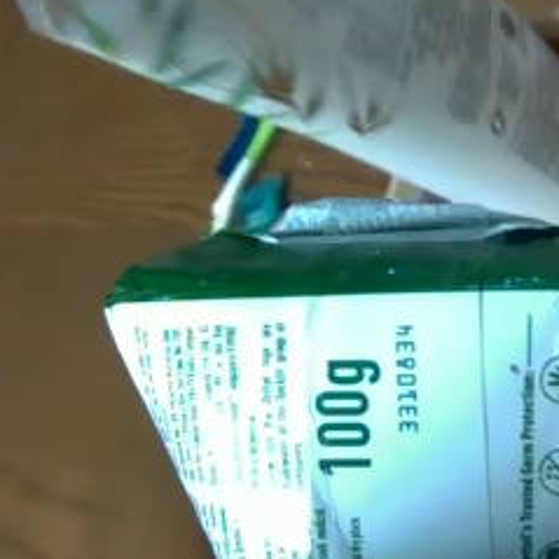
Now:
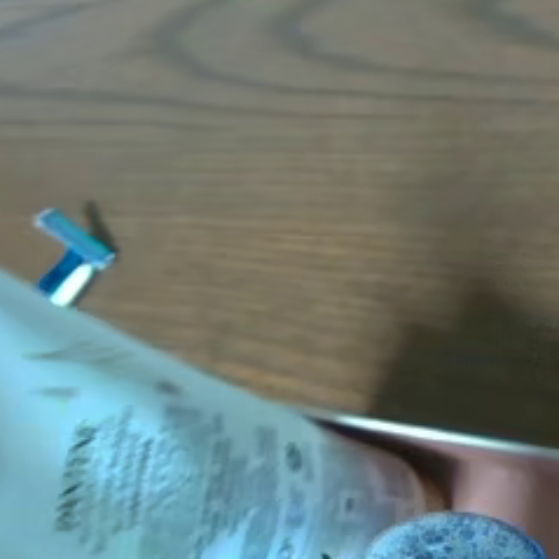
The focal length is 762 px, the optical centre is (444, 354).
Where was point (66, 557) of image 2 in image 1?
[277, 9]
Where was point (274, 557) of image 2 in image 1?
[486, 121]
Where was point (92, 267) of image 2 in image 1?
hidden
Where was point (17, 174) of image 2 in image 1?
out of view
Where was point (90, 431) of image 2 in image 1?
out of view
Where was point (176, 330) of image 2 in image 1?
hidden
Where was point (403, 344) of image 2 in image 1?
out of view
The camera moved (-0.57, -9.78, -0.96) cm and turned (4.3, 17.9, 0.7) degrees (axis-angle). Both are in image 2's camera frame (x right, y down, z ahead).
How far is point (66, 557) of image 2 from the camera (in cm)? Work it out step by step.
Match in image 1: (277, 9)
Lens distortion: small
Without the rotation = (277, 9) rotated by (-4.3, -17.9, -0.7) degrees = (6, 41)
Parallax in y = 41 - 557 = -516 px
Pixels from centre = 41 - 354 = -313 px
Depth = (focal length * move down - pixels from centre * move ahead) / parallax = (762 * (-9.78) - (-313) * (-0.96)) / (-516) = (-7452.36 - 300.48) / (-516) = -7752.84 / (-516) = 15.0 cm
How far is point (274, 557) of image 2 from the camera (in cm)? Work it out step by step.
Match in image 1: (486, 121)
Lens distortion: small
Without the rotation = (486, 121) rotated by (-4.3, -17.9, -0.7) degrees = (242, 177)
Parallax in y = 177 - 557 = -380 px
Pixels from centre = 177 - 354 = -177 px
Depth = (focal length * move down - pixels from centre * move ahead) / parallax = (762 * (-9.78) - (-177) * (-0.96)) / (-380) = (-7452.36 - 169.92) / (-380) = -7622.28 / (-380) = 20.1 cm
